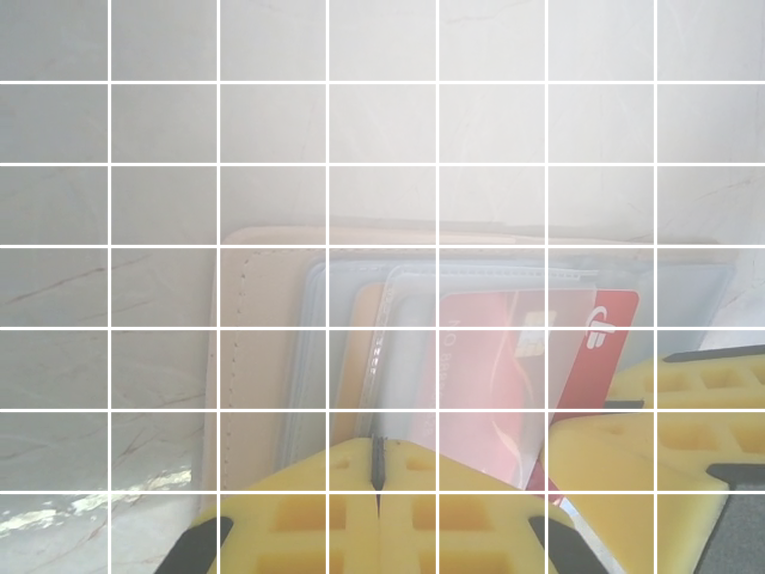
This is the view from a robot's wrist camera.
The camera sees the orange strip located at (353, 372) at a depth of 86 mm.
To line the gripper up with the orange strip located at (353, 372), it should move 5 mm to the left and 21 mm up.
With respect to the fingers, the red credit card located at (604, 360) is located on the right.
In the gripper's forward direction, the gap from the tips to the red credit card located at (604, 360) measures 23 mm.
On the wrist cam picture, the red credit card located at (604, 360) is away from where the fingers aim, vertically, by 9 mm up.
